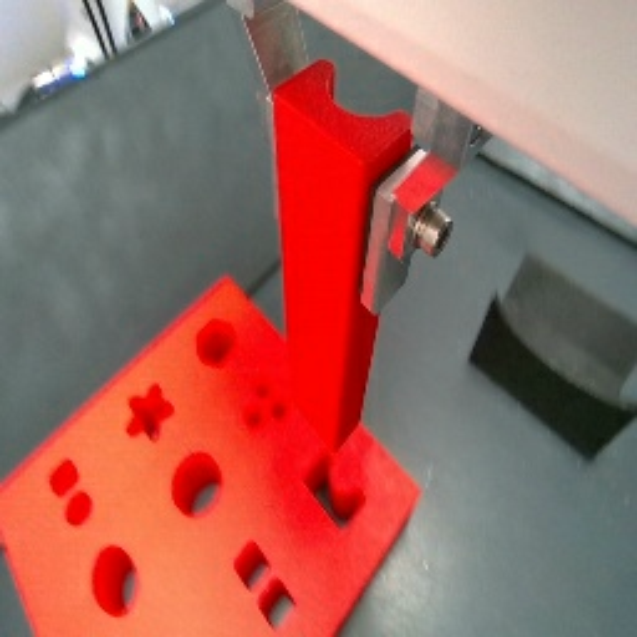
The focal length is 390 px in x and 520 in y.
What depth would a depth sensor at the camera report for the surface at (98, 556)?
27 cm.
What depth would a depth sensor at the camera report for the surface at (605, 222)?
45 cm.
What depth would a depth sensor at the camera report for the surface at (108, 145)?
36 cm.
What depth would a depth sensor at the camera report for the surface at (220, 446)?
30 cm.
